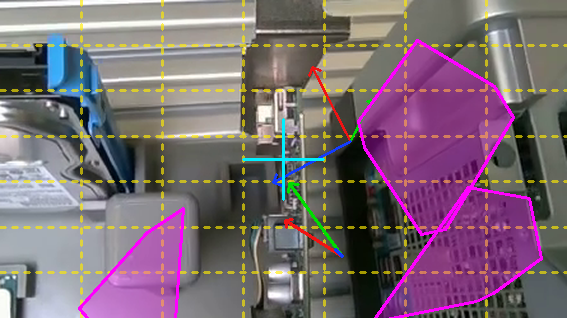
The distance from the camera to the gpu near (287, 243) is 141 millimetres.
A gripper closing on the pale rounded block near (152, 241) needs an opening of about 28 millimetres.
